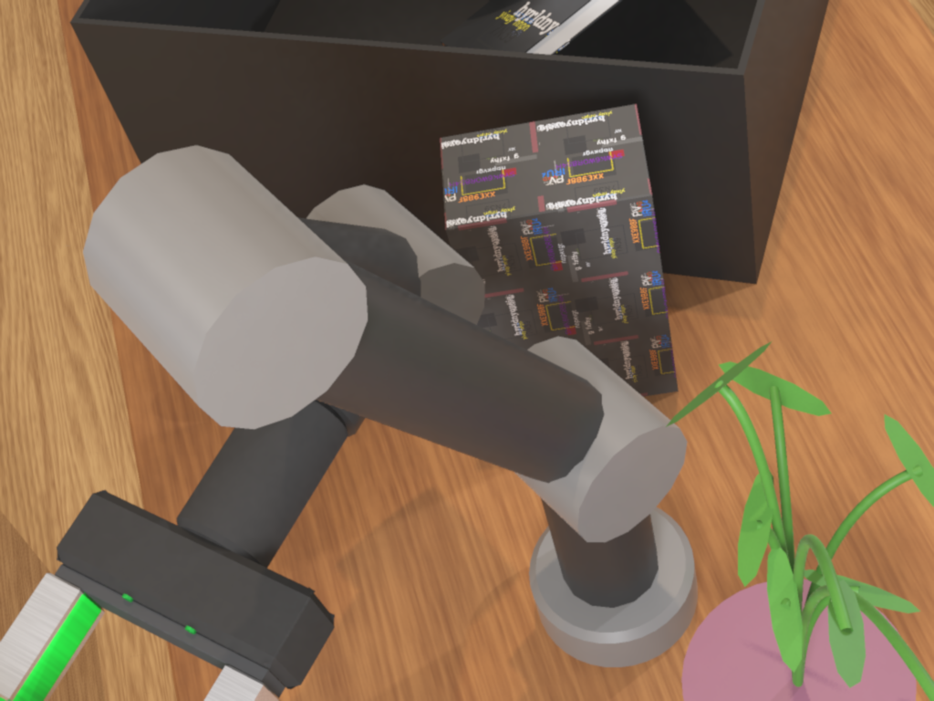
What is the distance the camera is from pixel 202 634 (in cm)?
65.0

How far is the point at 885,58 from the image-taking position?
102.7 centimetres

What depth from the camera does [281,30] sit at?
1151mm

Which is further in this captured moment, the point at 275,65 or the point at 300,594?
the point at 275,65

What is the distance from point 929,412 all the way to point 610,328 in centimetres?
18.2

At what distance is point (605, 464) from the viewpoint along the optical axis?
0.666 metres

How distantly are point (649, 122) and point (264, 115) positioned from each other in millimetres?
241

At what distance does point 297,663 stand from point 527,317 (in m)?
0.259

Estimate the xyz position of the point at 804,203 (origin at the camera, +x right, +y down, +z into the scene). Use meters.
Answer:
(0.207, -0.090, 0.967)

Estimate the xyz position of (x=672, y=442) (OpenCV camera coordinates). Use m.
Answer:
(0.090, 0.040, 0.692)

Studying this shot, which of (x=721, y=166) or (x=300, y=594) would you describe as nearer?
(x=300, y=594)

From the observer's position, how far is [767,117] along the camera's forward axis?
0.891m

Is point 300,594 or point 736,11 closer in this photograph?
point 300,594

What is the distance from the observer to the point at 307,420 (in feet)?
2.248

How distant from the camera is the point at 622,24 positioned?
108.8 cm

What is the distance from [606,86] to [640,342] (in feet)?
0.458

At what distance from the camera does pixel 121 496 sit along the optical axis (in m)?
2.084
